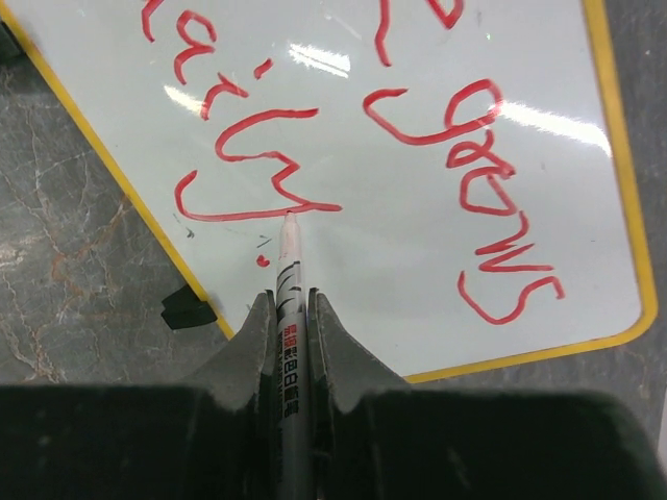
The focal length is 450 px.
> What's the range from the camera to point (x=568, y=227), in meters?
0.195 m
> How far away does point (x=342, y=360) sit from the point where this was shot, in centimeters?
8.7 cm
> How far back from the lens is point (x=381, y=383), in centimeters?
7.6 cm
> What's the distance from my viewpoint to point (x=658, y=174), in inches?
20.1 in
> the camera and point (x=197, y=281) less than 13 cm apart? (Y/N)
N
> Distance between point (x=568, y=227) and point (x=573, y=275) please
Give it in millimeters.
25 mm
